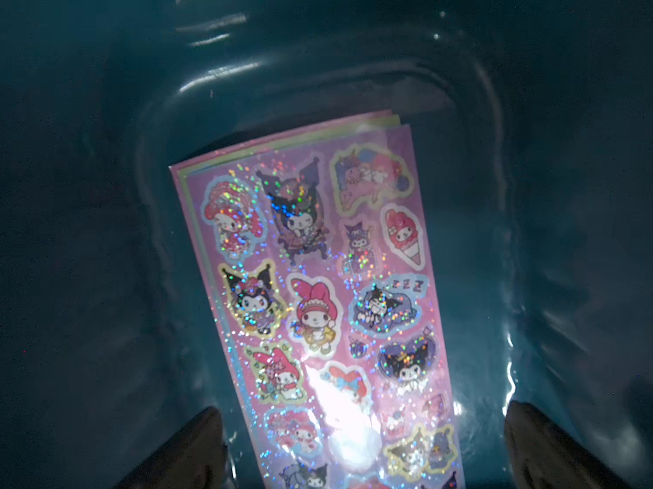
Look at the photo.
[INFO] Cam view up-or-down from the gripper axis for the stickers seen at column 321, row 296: up
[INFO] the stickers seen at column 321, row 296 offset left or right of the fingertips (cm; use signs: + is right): -2.0
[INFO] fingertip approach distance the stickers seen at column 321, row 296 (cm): 3.9
